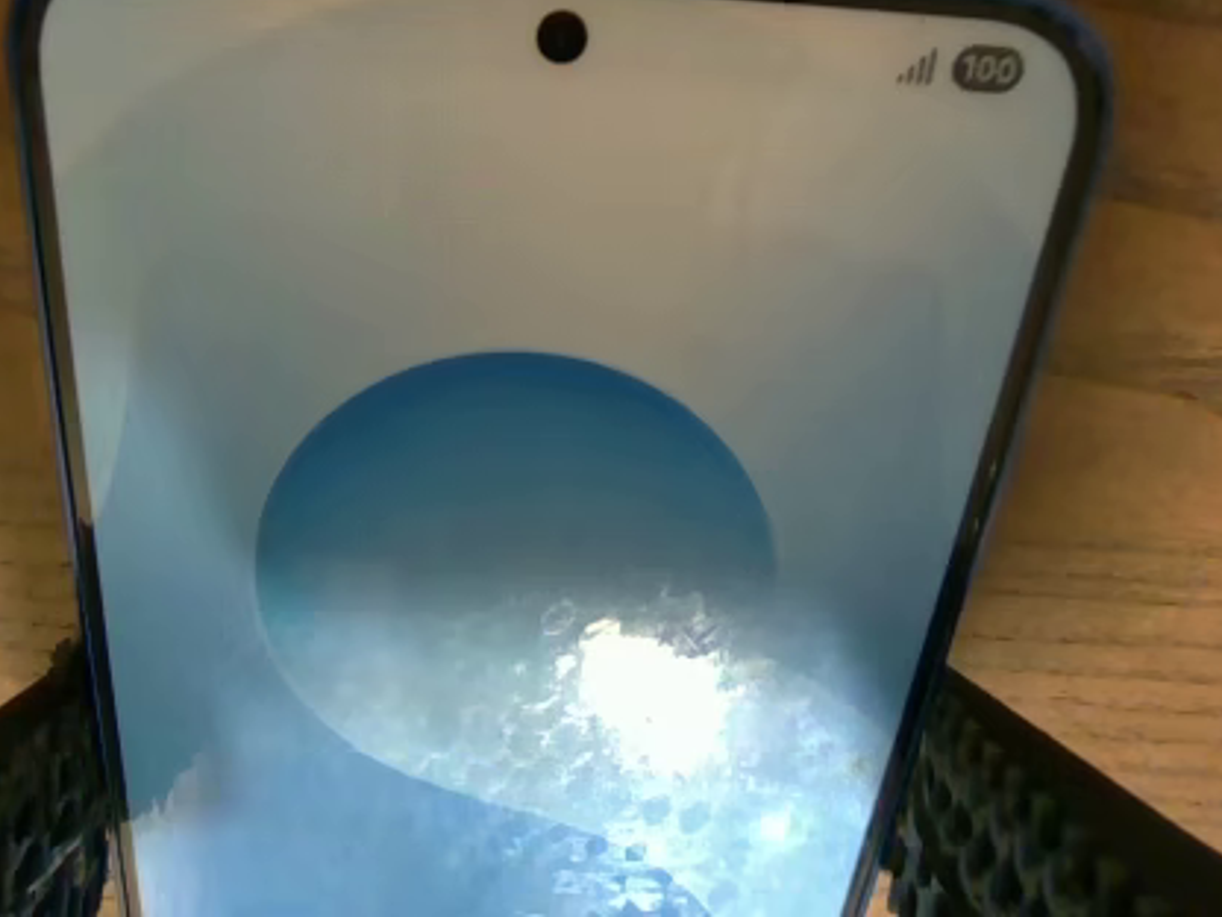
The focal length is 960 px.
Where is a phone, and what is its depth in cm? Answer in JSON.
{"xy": [550, 239], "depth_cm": 6.9}
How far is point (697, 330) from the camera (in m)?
0.072
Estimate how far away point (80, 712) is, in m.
0.090
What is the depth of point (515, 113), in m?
0.066
